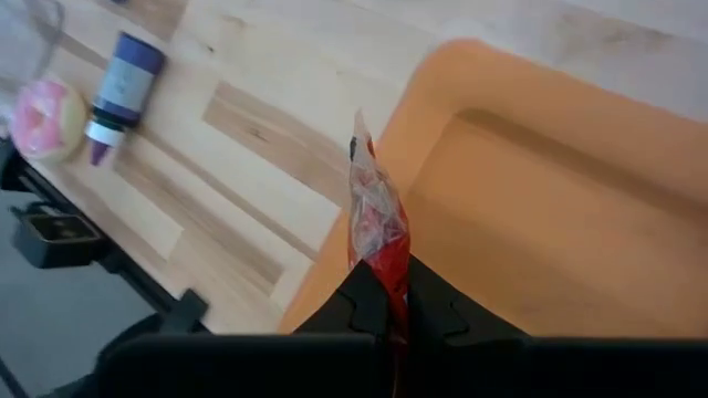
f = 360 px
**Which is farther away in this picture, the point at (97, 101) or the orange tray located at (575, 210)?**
The point at (97, 101)

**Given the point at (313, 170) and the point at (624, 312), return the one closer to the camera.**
The point at (624, 312)

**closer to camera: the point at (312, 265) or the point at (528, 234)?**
The point at (528, 234)

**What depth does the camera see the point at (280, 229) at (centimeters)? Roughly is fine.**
27 cm

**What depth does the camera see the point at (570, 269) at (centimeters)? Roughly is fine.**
20 cm

